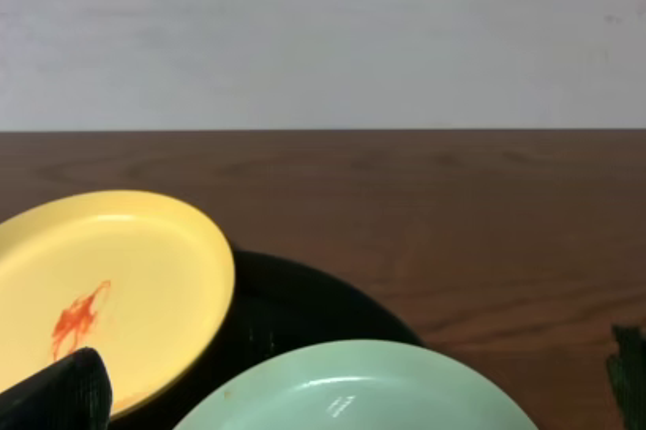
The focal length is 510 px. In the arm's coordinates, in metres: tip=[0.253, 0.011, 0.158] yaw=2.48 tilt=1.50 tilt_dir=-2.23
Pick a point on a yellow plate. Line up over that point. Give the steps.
Yellow plate: pixel (75, 296)
Where the gripper would land: below the image
Offset right in the image ≈ -0.177 m
Offset up in the image ≈ 0.190 m
Image right, in the arm's axes = (cos(yaw), sin(yaw)) = (cos(2.48), sin(2.48)) = (-0.789, 0.614)
Image up, in the arm's axes = (-sin(yaw), cos(yaw)) = (-0.614, -0.789)
Move = offset right × image right + offset up × image up = -0.177 × (-0.789, 0.614) + 0.190 × (-0.614, -0.789) = (0.023, -0.259) m
New position = tip + move = (0.253, 0.011) + (0.023, -0.259) = (0.276, -0.248) m
Distance to move = √(0.023² + (-0.259)²) = 0.260 m
Lined up already (within 0.02 m)? 0.260 ≥ 0.02, so no
